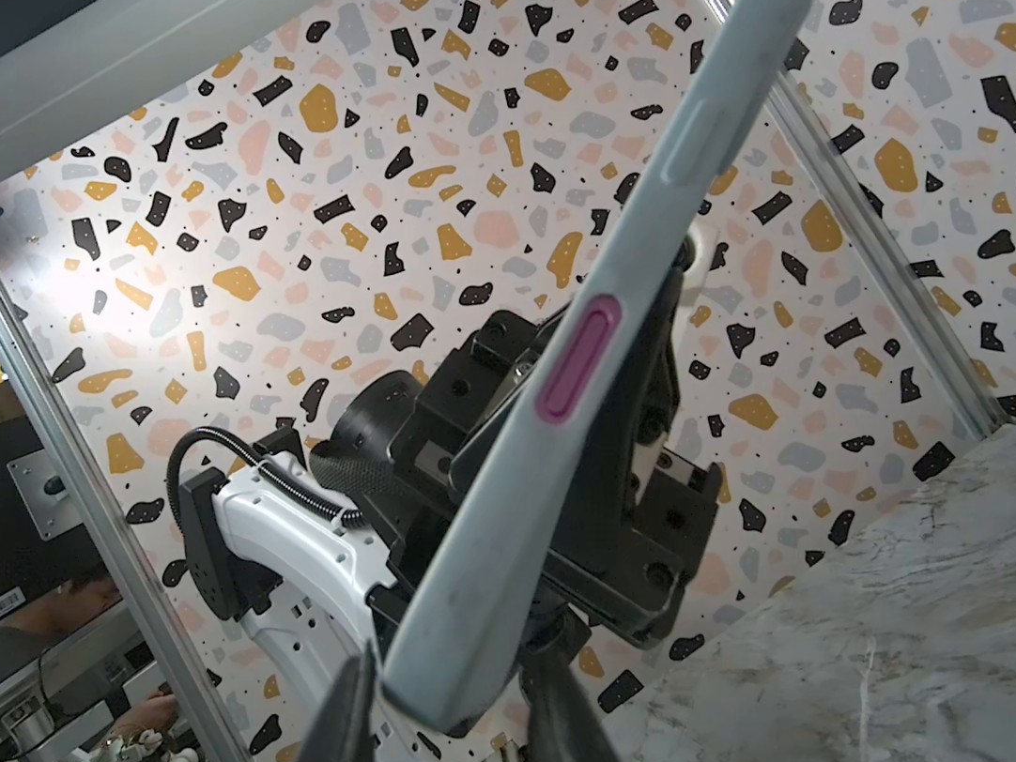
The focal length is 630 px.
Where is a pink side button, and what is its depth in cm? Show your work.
Position in the image: (556, 402)
Endpoints: (547, 420), (613, 298)
Apparent size = √((613 − 547)² + (420 − 298)²) = 139 px
Real size ≈ 2.0 cm
Depth = focal length × real size / apparent size = 630 × 2.0 / 139 = 9.1 cm
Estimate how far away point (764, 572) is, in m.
0.814
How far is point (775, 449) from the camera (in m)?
0.835
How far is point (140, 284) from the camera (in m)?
0.839
